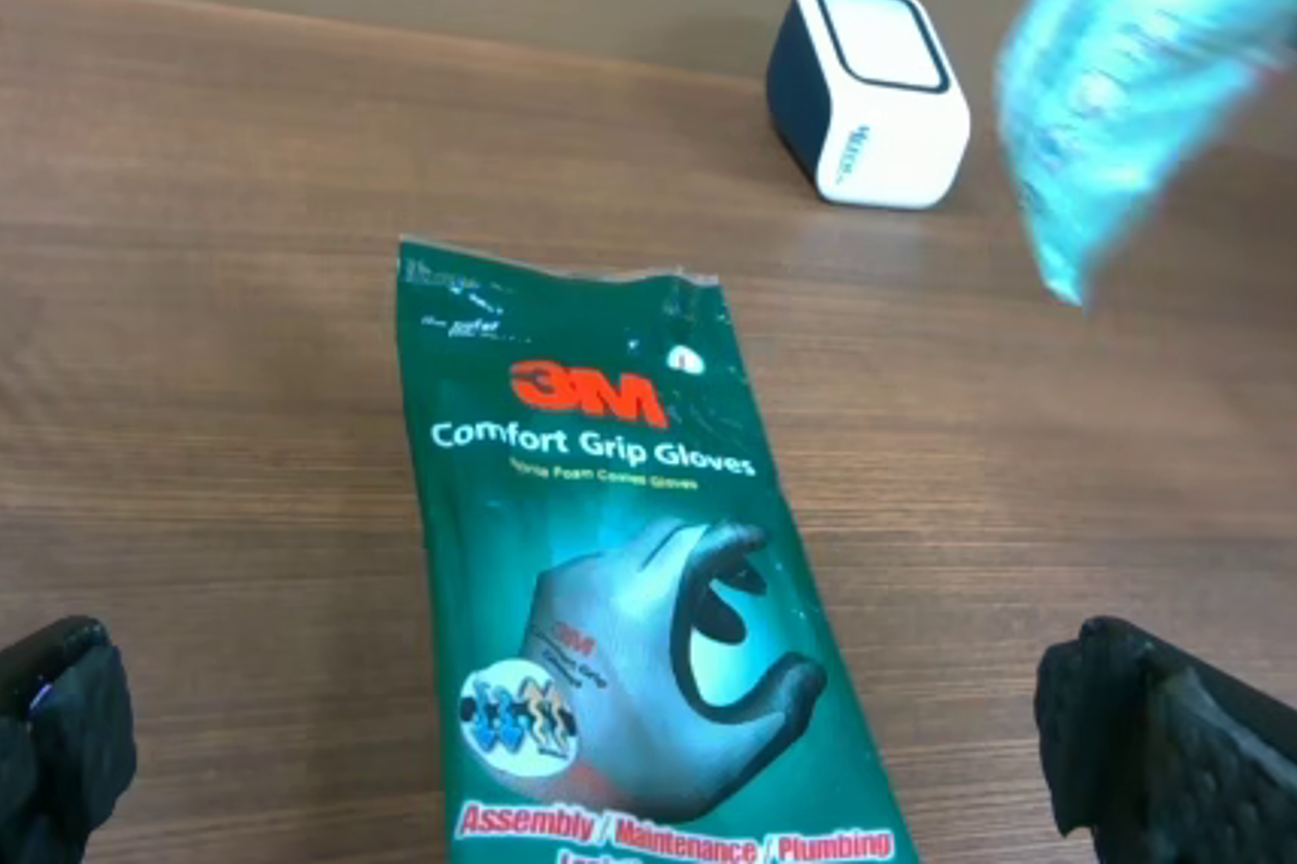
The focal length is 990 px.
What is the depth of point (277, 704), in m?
0.26
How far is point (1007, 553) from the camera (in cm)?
36.5
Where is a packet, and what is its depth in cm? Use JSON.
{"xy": [653, 723], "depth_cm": 24.9}
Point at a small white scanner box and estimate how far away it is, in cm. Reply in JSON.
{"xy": [862, 89], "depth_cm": 52.5}
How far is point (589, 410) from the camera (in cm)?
33.6
